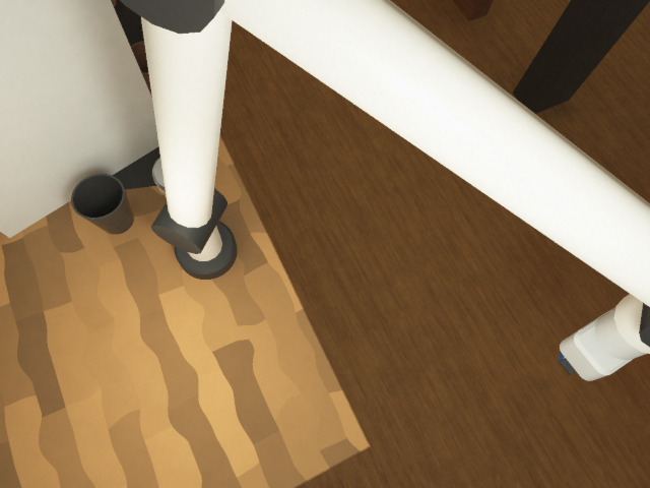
Let me check the distance from the cup at column 102, row 202 to the point at column 426, row 192. A rough figure will do. Write numbers in words.
Fifty-two inches
Quick check: how far is the point at column 498, row 107 from the point at column 196, row 125? A rough figure will do. Write numbers in words.
Nine inches
What distance is the point at column 196, row 125 from the camera at? A rough figure will do. Write numbers in words.
Fourteen inches
How much distance separates the camera from the cup at column 102, row 202? A rough figure will do. Write numbers in words.
Thirty inches
